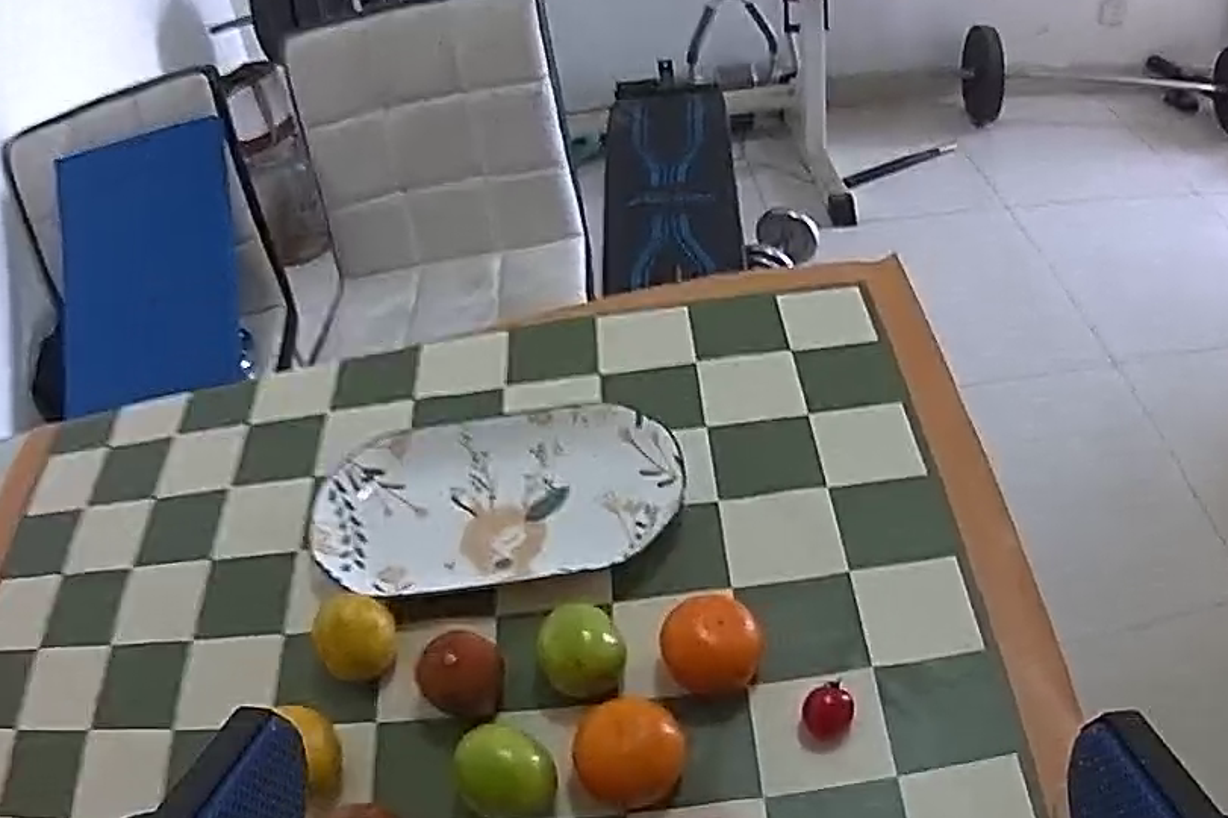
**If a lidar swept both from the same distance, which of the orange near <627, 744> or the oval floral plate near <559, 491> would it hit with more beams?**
The oval floral plate.

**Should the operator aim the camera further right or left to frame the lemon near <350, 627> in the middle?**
Left.

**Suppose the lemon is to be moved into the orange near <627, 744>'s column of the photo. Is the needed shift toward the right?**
Yes.

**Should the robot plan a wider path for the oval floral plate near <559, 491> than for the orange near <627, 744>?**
Yes.

